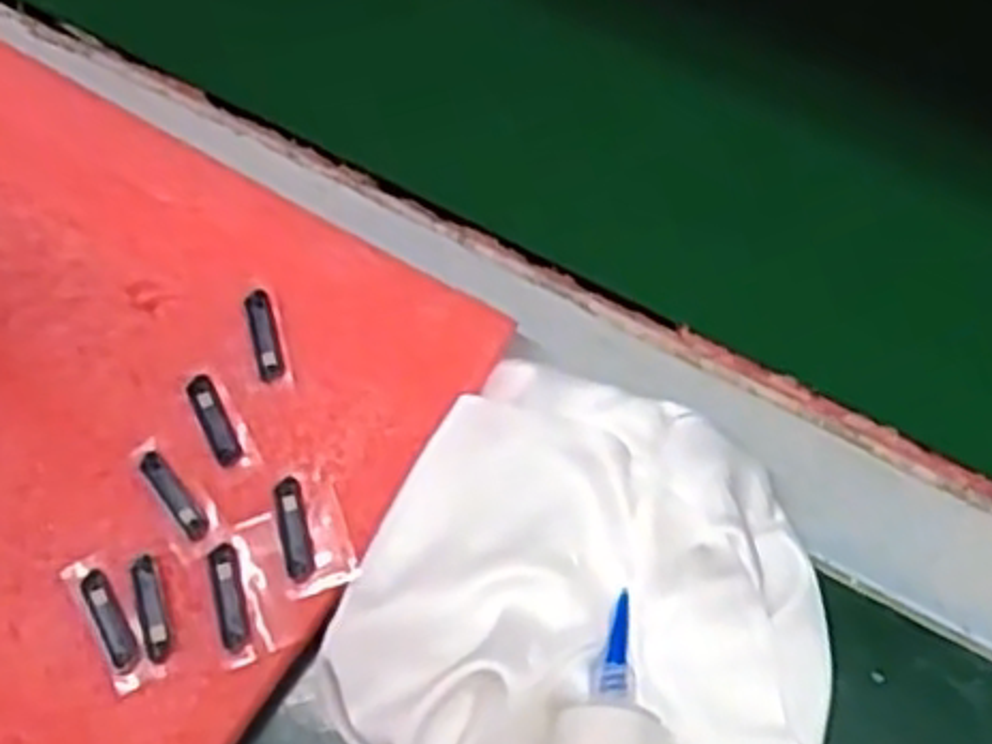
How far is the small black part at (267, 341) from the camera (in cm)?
33.6
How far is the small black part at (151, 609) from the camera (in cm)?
30.5
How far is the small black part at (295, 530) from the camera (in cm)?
31.3
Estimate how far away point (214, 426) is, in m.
0.33
